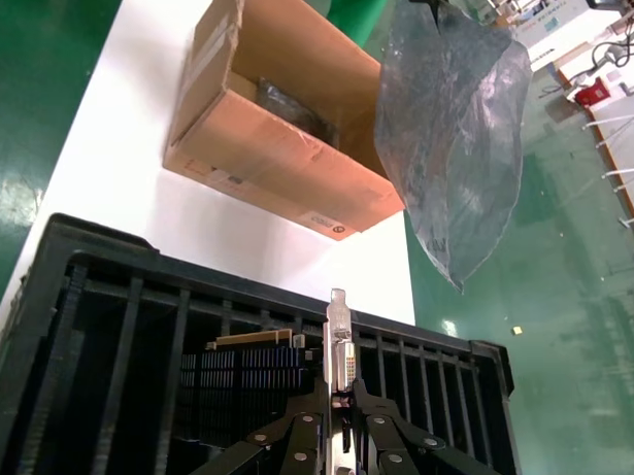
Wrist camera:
point (467,59) observed depth = 9 in
3D distance between point (324,201) and point (623,214) = 274 in
farther one between point (324,201) and point (539,139) = Point (539,139)
